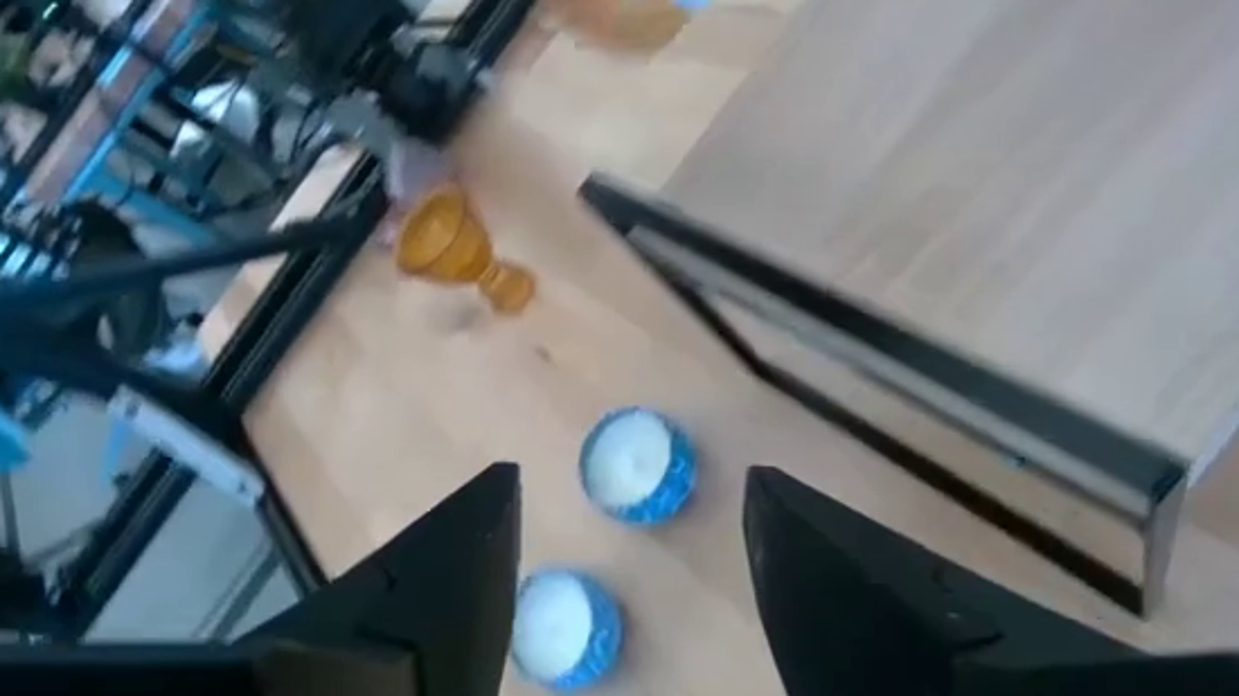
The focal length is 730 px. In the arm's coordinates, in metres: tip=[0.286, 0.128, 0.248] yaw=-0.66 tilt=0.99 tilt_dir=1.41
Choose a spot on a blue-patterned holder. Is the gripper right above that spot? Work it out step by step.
Blue-patterned holder: pixel (661, 503)
Going straight down, the gripper lands at: (975, 652)
Error right in the picture ≈ -0.128 m
Error up in the picture ≈ 0.078 m
Picture right, in the arm's axes = (cos(yaw), sin(yaw)) = (cos(-0.66), sin(-0.66)) = (0.790, -0.613)
Picture up, in the arm's axes = (-sin(yaw), cos(yaw)) = (0.613, 0.790)
Move = error right × picture right + error up × picture up = -0.128 × (0.790, -0.613) + 0.078 × (0.613, 0.790) = (-0.053, 0.140) m
New position = tip + move = (0.286, 0.128) + (-0.053, 0.140) = (0.233, 0.268) m
Length of the move = √((-0.053)² + 0.140²) = 0.150 m
Lined up (within 0.02 m)? 0.150 ≥ 0.02, so no
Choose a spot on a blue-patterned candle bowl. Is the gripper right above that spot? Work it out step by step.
Blue-patterned candle bowl: pixel (636, 453)
Going straight down, the gripper lands at: (975, 652)
Error right in the picture ≈ -0.139 m
Error up in the picture ≈ 0.107 m
Picture right, in the arm's axes = (cos(yaw), sin(yaw)) = (cos(-0.66), sin(-0.66)) = (0.790, -0.613)
Picture up, in the arm's axes = (-sin(yaw), cos(yaw)) = (0.613, 0.790)
Move = error right × picture right + error up × picture up = -0.139 × (0.790, -0.613) + 0.107 × (0.613, 0.790) = (-0.044, 0.170) m
New position = tip + move = (0.286, 0.128) + (-0.044, 0.170) = (0.242, 0.298) m
Length of the move = √((-0.044)² + 0.170²) = 0.176 m
Lined up (within 0.02 m)? 0.176 ≥ 0.02, so no
